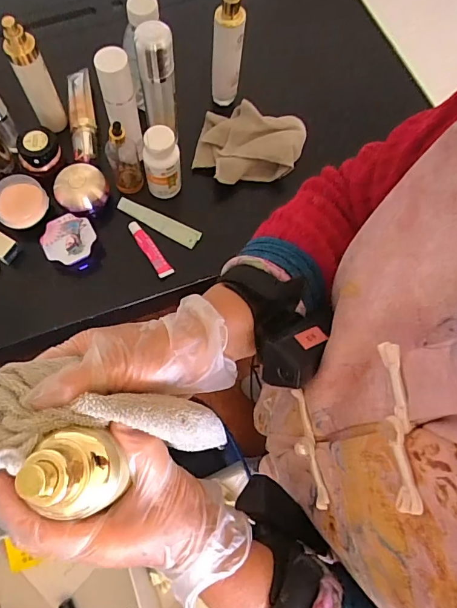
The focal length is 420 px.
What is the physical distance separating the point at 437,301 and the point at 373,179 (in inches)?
5.19

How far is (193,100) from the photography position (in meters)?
0.970

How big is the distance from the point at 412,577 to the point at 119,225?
53.4cm

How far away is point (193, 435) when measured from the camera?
24.9cm

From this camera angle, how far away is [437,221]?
0.761 feet

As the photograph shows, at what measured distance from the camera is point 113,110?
0.530m

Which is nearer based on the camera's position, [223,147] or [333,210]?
[333,210]

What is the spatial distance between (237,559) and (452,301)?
193 mm

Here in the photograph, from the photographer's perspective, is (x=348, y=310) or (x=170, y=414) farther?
(x=348, y=310)

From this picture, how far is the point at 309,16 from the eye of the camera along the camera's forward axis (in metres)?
0.874

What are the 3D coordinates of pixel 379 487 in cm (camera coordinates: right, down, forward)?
(7.9, 9.7, 23.3)

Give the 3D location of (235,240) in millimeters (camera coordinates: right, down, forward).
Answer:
(8, -95, 623)

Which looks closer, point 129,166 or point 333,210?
point 333,210

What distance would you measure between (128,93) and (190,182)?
160 mm

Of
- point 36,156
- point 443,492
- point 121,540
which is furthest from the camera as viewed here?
point 36,156

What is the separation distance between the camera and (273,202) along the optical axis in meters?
0.674

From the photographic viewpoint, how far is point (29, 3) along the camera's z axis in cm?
77.2

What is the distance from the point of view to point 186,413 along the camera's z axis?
24.9cm

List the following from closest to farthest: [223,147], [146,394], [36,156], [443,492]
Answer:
1. [443,492]
2. [146,394]
3. [36,156]
4. [223,147]

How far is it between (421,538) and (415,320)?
10.6 cm

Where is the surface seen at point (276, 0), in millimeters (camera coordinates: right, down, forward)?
(92, -599, 813)

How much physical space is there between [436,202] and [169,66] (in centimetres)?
40.1

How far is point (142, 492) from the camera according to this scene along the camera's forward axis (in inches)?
9.16
